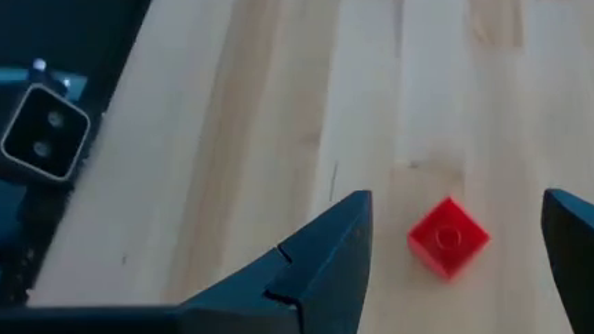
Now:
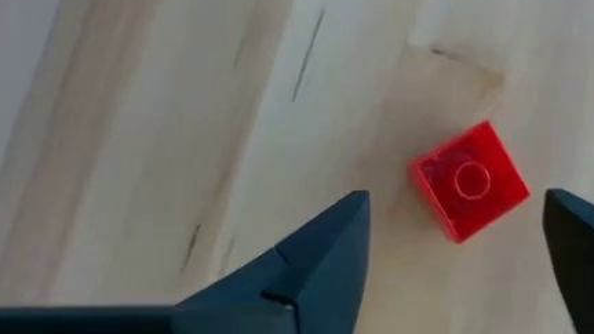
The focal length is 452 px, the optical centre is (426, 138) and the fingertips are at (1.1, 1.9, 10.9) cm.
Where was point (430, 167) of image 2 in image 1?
[418, 233]
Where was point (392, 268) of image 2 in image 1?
[397, 310]
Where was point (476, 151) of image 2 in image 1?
[446, 217]
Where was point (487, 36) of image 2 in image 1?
[445, 147]
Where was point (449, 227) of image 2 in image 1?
[439, 270]
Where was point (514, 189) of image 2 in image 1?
[478, 235]
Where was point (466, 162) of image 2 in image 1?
[441, 226]
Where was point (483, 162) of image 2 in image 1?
[452, 224]
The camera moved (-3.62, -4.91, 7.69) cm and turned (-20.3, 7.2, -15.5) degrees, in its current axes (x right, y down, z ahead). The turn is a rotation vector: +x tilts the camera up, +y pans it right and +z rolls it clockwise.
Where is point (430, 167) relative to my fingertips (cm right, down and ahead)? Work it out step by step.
Match in image 1: (418, 233)
Lens distortion: small
Without the rotation = (418, 233) rotated by (20.3, -7.2, 15.5) degrees = (358, 59)
Shift in y = 59 − 167 = -108 px
Pixels from centre = 59 − 138 = -79 px
Depth = (focal length × move down − pixels from centre × move ahead) / shift = (452 × (-4.91) − (-79) × 7.69) / (-108) = (-2219.32 − (-607.51)) / (-108) = -1611.81 / (-108) = 14.9 cm
Right of the camera = (x − centre x) × depth / focal length = (430 − 426) × 14.9 / 452 = 0.1 cm
Down from the camera = (y − centre y) × depth / focal length = (167 − 138) × 14.9 / 452 = 1.0 cm
Offset = (right, down, depth) − fingertips = (0.1, 1.0, 14.9) − (1.1, 1.9, 10.9) = (-1.0, -0.9, 4.0) cm
Between the fingers? no
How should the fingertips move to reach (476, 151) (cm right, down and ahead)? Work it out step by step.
Match in image 1: (446, 217)
Lens distortion: small
Without the rotation = (446, 217) rotated by (20.3, -7.2, 15.5) degrees = (389, 52)
Shift in y = 52 − 151 = -99 px
Pixels from centre = 52 − 138 = -86 px
Depth = (focal length × move down − pixels from centre × move ahead) / shift = (452 × (-4.91) − (-86) × 7.69) / (-99) = (-2219.32 − (-661.34)) / (-99) = -1557.98 / (-99) = 15.7 cm
Right of the camera = (x − centre x) × depth / focal length = (476 − 426) × 15.7 / 452 = 1.7 cm
Down from the camera = (y − centre y) × depth / focal length = (151 − 138) × 15.7 / 452 = 0.5 cm
Offset = (right, down, depth) − fingertips = (1.7, 0.5, 15.7) − (1.1, 1.9, 10.9) = (0.6, -1.4, 4.8) cm
Between the fingers? no
